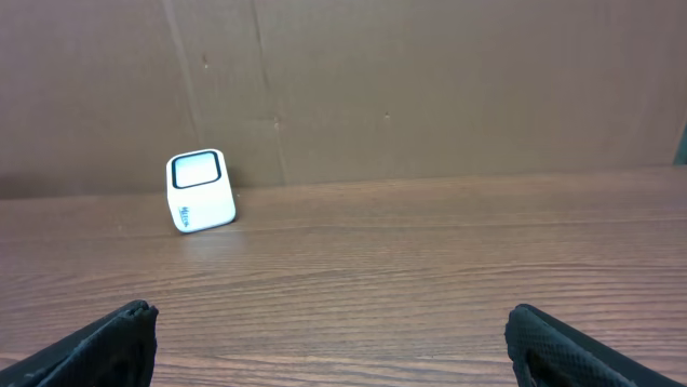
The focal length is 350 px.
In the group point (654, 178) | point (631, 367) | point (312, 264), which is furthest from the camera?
point (654, 178)

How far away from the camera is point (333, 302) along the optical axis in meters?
0.366

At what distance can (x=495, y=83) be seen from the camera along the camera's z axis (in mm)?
551

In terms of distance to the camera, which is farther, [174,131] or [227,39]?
[174,131]

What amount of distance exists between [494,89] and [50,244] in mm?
734

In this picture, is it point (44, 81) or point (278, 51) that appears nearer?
point (278, 51)

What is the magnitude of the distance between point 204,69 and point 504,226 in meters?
0.525

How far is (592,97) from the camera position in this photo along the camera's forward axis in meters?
0.547

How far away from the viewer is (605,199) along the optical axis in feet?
1.662

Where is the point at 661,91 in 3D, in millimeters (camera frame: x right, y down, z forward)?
(486, -156, 534)

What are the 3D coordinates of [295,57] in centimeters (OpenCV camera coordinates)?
(-7.7, -21.8, 56.0)

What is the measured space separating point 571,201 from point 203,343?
0.515 meters

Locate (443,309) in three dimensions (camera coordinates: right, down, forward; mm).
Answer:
(97, 113, 342)

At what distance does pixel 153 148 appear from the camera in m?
0.657

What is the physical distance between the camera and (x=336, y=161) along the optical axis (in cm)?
63.4

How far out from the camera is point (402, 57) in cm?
54.6

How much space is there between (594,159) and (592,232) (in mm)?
221

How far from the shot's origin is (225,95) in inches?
23.52

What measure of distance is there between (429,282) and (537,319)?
12.09 inches

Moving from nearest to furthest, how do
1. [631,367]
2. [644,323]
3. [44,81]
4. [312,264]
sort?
[631,367], [644,323], [312,264], [44,81]

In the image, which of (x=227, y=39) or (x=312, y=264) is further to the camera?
(x=227, y=39)

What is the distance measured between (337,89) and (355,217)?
0.217 metres

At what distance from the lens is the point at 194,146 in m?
0.646
